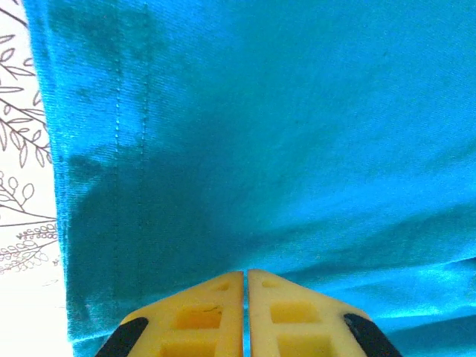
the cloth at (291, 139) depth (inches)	3.8
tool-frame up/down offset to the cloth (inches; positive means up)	1.6
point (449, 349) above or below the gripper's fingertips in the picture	below
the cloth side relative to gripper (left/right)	right
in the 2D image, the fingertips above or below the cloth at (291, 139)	below
